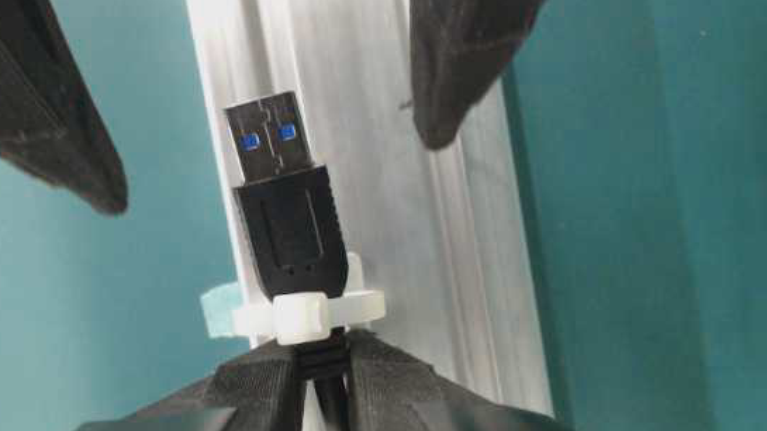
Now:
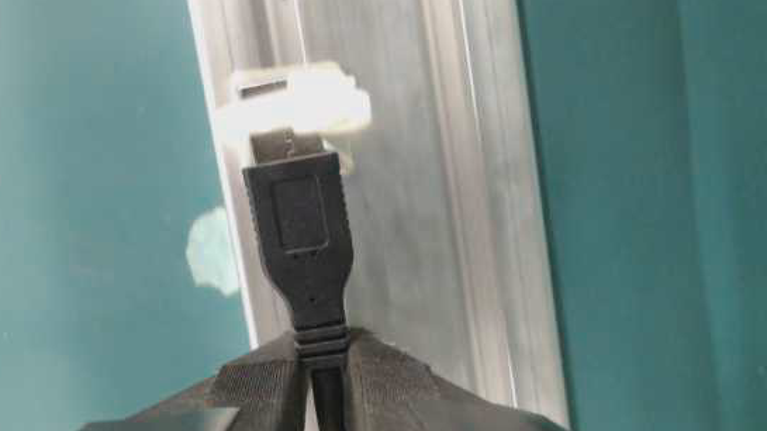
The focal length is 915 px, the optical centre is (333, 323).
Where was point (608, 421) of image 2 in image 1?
[549, 76]
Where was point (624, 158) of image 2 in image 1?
out of view
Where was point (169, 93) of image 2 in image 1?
out of view
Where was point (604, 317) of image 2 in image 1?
out of view
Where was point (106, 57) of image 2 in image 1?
out of view
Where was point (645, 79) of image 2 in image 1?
out of view
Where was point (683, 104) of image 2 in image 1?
out of view
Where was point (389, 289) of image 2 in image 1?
out of view
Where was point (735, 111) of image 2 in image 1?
out of view
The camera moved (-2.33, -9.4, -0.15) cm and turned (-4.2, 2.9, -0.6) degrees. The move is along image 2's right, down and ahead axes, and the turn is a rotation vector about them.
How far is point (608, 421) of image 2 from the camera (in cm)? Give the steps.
Same point in image 1: (549, 76)
Lens distortion: small
Corrected for the turn = (549, 76) rotated by (4.2, -2.9, 0.6) degrees = (508, 8)
Parallax in y = 8 - 421 = -413 px
Pixels from centre = 8 - 323 = -315 px
Depth = (focal length * move down - pixels from centre * move ahead) / parallax = (915 * (-9.4) - (-315) * (-0.15)) / (-413) = (-8601 - 47.25) / (-413) = -8648.25 / (-413) = 20.9 cm
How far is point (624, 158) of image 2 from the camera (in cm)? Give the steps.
Same point in image 1: out of view, so can't triangulate
Estimated depth ≈ 19.9 cm
